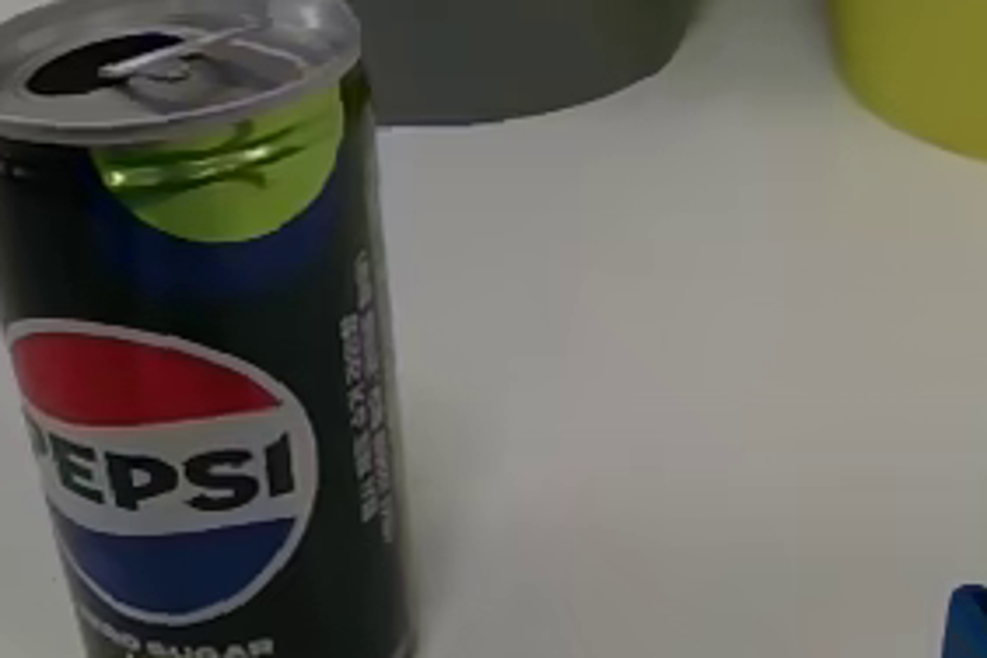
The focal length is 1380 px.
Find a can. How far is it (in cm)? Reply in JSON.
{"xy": [183, 253], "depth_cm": 15.8}
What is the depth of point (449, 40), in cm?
39.2
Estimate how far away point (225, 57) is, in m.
0.172
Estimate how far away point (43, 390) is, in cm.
17.2
